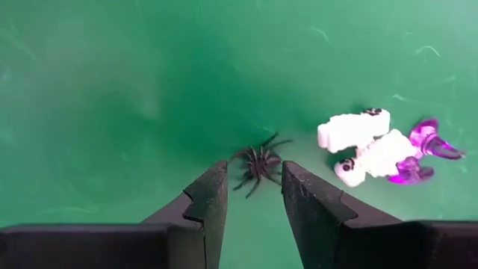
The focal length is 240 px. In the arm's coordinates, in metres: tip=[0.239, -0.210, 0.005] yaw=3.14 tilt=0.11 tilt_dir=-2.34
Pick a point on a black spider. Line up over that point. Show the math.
Black spider: pixel (258, 161)
Spot straight below the gripper: (257, 164)
Gap right in the image ≈ 0.001 m
Gap up in the image ≈ 0.001 m
Image right, in the arm's axes = (cos(yaw), sin(yaw)) = (cos(3.14), sin(3.14)) = (-1.000, 0.002)
Image up, in the arm's axes = (-sin(yaw), cos(yaw)) = (-0.002, -1.000)
Move = gap right · image right + gap up · image up = 0.001 · (-1.000, 0.002) + 0.001 · (-0.002, -1.000) = (-0.001, -0.001) m
Goal = tip + move = (0.239, -0.210) + (-0.001, -0.001) = (0.238, -0.211) m
Distance to move = √((-0.001)² + (-0.001)²) = 0.001 m
Lined up before the move (within 0.02 m)? 0.001 < 0.02, so yes
